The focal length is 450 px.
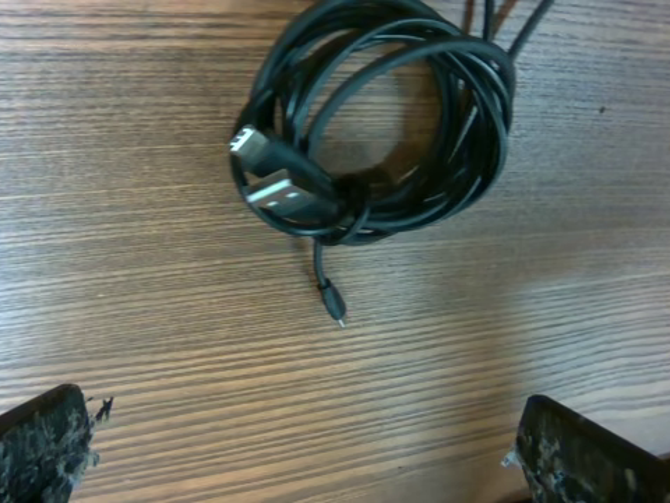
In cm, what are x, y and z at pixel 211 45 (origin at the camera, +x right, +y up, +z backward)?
(-4.0, 6.6, -14.4)

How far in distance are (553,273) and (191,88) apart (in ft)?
0.682

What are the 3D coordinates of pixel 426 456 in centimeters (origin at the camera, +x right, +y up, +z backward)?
(6.1, -13.9, -30.9)

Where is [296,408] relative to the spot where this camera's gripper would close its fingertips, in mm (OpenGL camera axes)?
(-15, -51, -149)

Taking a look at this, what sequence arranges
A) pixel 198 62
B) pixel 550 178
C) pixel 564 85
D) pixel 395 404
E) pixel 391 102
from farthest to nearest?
pixel 395 404, pixel 550 178, pixel 564 85, pixel 391 102, pixel 198 62

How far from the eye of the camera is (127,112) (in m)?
0.145

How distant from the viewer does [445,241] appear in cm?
21.7

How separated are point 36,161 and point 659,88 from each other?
0.258 meters

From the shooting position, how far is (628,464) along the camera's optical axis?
6.8 centimetres

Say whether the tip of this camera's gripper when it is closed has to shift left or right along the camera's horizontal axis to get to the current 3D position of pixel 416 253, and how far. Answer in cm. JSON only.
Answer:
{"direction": "right", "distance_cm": 4.4}

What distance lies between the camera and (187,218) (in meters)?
0.170

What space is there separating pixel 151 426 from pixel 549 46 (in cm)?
24.5

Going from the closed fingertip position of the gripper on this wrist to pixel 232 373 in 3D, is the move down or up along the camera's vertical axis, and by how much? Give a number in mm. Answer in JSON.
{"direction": "down", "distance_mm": 25}

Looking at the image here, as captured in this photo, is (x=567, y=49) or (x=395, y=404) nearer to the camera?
(x=567, y=49)

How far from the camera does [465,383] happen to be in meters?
0.279

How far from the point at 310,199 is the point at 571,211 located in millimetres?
172

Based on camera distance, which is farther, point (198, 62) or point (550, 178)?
point (550, 178)

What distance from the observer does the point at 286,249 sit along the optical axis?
0.191 metres

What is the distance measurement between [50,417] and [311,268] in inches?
5.14

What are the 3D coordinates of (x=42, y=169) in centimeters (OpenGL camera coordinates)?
(-9.8, 2.7, -14.5)

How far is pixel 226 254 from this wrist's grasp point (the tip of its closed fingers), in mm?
102

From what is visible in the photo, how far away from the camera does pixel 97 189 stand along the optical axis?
15.4 centimetres

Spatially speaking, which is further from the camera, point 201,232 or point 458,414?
point 458,414

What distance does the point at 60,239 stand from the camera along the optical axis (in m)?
0.158

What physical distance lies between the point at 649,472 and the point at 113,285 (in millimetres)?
172

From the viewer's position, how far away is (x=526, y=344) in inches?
10.99

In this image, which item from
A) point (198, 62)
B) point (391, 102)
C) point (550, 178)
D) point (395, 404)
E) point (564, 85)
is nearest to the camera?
point (198, 62)
